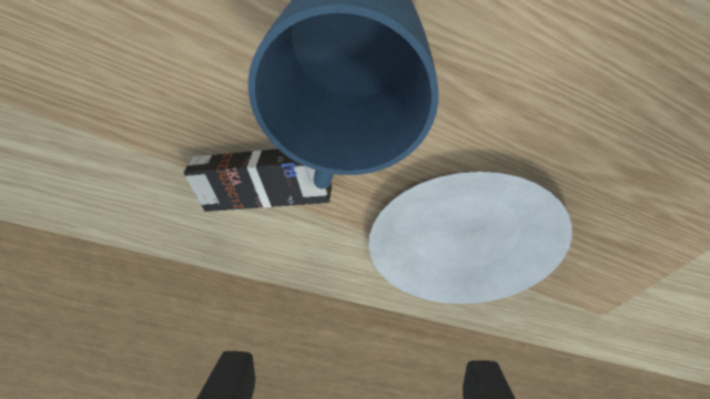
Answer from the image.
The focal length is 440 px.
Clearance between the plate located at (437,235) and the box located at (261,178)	36mm
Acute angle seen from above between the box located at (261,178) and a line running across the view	9°
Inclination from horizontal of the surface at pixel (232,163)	88°
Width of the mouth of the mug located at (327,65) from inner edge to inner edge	76mm
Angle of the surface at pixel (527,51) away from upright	90°
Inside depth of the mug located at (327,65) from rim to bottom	64mm
